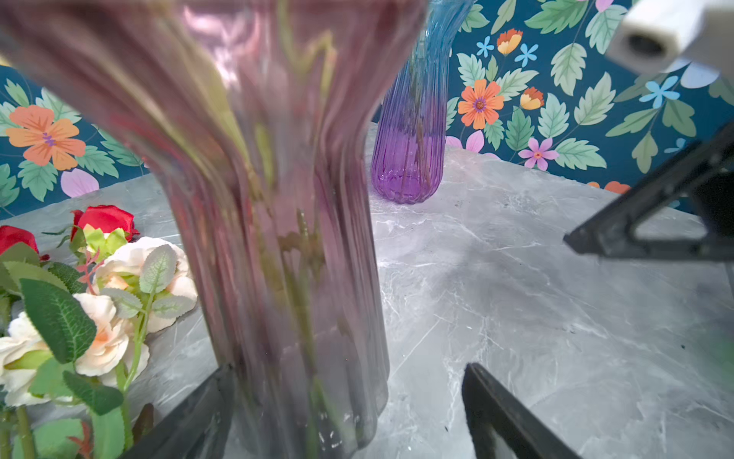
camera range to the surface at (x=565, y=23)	0.40 m.
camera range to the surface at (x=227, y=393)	0.08 m.
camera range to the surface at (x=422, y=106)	0.32 m.
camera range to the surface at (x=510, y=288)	0.26 m.
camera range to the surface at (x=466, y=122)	0.56 m.
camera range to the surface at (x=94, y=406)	0.12 m.
